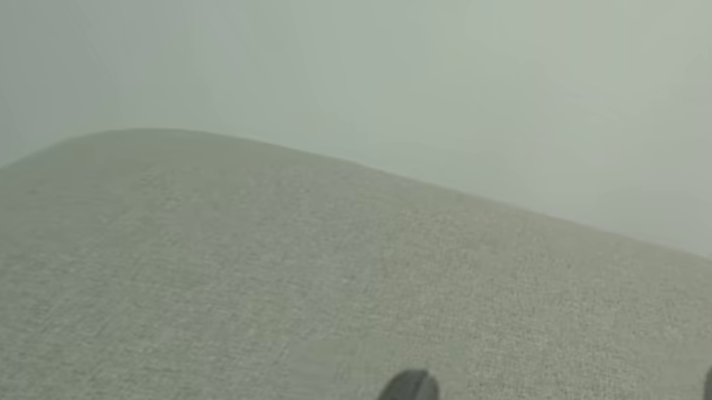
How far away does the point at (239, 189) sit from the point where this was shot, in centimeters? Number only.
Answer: 41.3
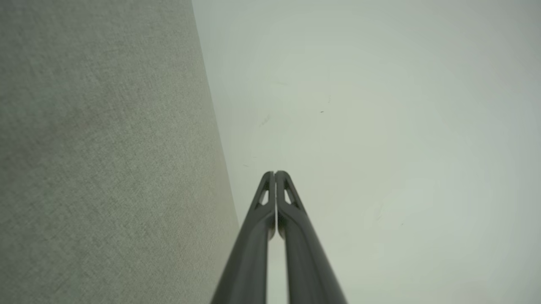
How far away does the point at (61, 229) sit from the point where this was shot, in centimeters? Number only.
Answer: 10.7
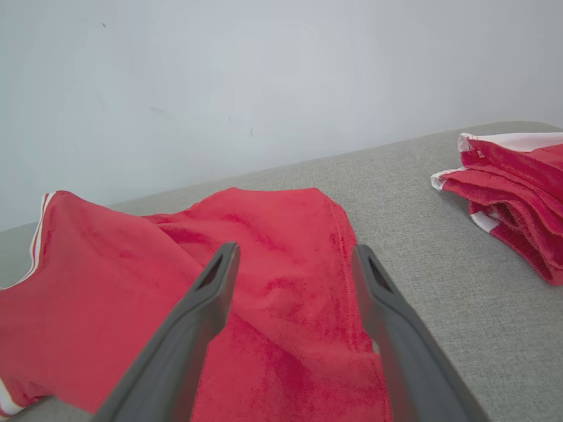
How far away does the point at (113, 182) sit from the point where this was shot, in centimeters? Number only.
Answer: 70.8
